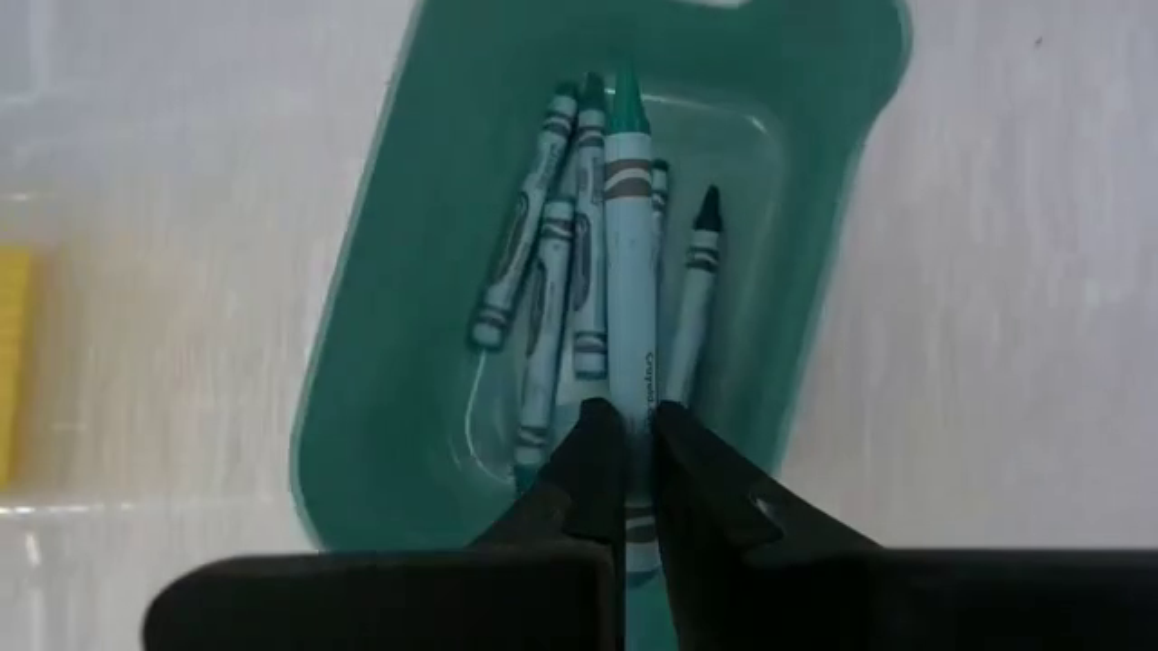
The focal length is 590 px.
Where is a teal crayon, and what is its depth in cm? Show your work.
Pixel: (500, 295)
Edge pixels: (482, 348), (570, 84)
Size in the image = sqrt((570 - 482)^2 + (348 - 84)^2) = 278 px
True size ≈ 8.2 cm
Distance = focal length * true size / size in the image = 590 * 8.2 / 278 = 17.4 cm
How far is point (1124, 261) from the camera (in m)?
0.153
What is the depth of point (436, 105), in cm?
14.0
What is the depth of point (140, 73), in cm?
21.6
